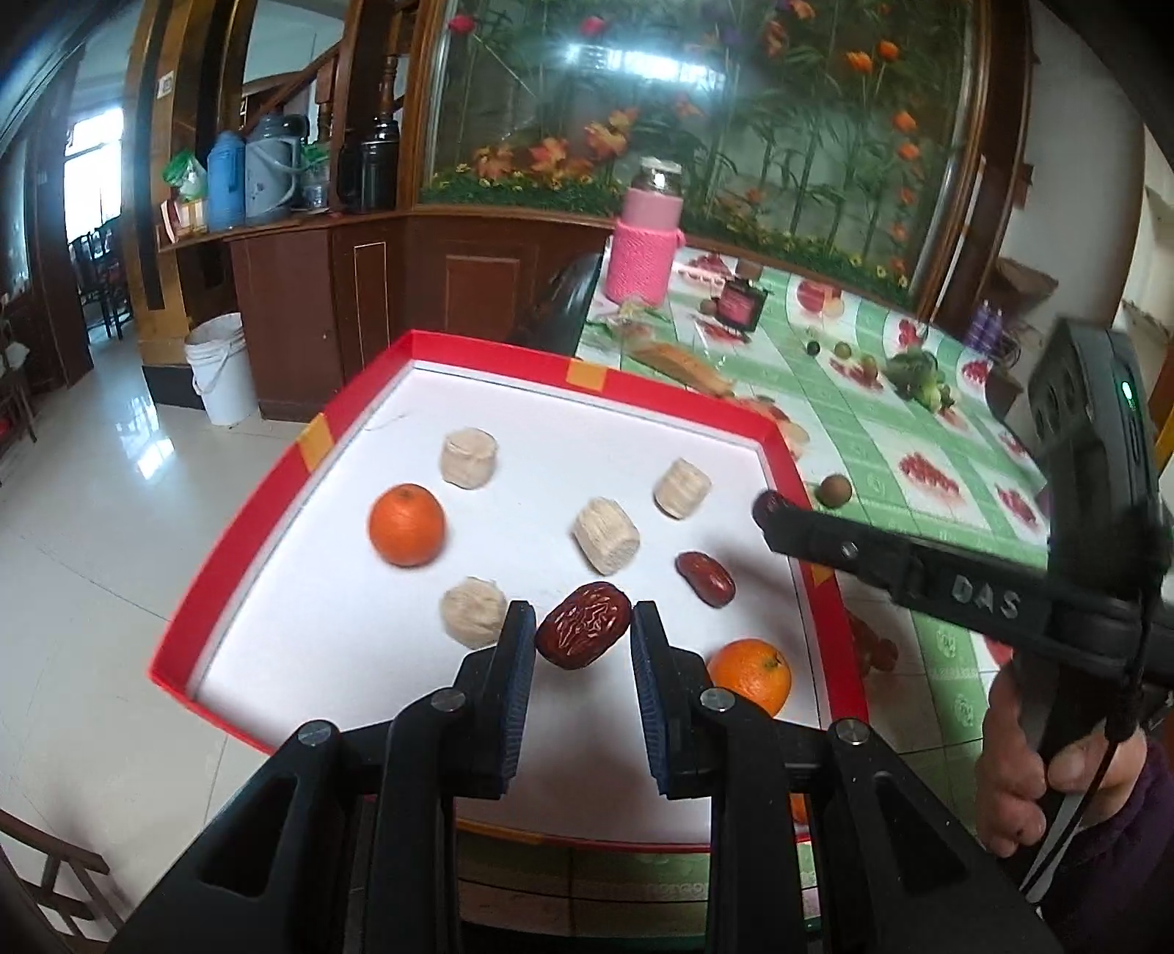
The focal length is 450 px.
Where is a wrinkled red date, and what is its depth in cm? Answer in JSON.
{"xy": [593, 617], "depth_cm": 11.7}
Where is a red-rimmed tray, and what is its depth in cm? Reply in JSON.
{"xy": [295, 624], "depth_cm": 14.6}
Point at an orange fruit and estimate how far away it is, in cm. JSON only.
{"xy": [405, 525], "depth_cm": 16.2}
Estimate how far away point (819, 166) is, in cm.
100.7
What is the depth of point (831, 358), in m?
0.535
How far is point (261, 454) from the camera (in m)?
1.263
